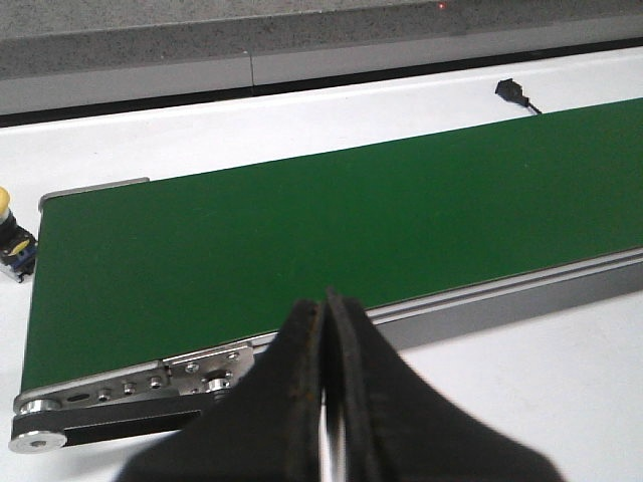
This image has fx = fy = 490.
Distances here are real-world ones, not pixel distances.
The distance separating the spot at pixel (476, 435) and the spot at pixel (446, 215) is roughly 31 cm.
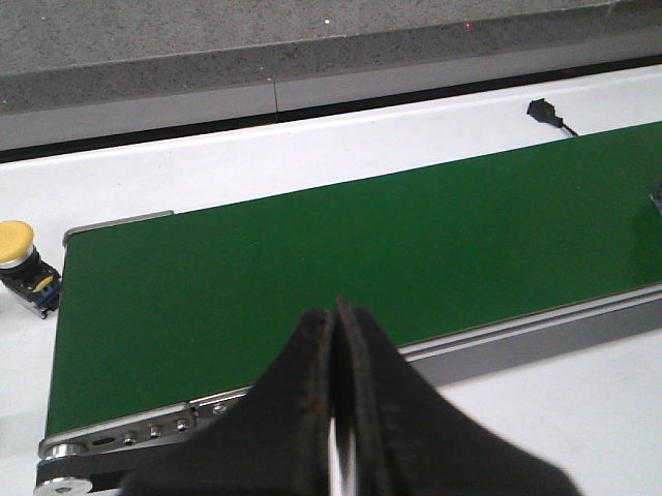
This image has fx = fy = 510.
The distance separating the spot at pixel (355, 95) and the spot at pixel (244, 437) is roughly 54 cm.
